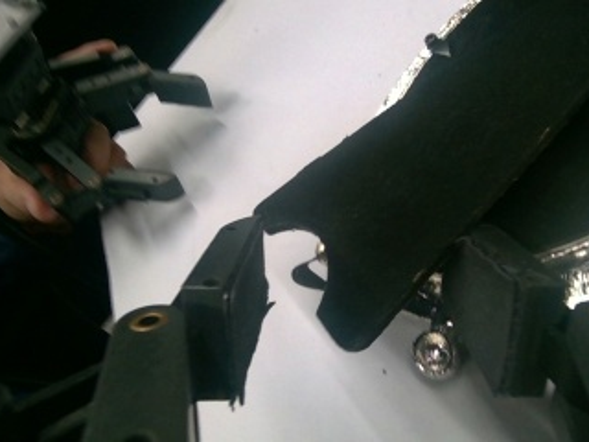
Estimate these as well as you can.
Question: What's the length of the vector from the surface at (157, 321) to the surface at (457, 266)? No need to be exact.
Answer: Approximately 0.06 m.

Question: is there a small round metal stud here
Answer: Yes.

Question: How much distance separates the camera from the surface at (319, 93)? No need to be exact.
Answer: Approximately 0.22 m.

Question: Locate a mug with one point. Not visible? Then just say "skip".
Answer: skip

